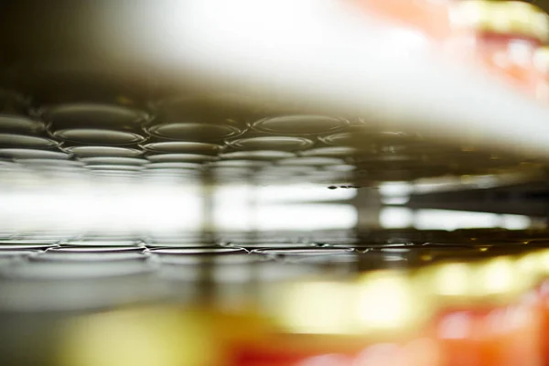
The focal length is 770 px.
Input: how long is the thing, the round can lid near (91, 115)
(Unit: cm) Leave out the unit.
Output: 7.4
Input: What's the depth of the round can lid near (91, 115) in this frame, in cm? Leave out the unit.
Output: 53.7
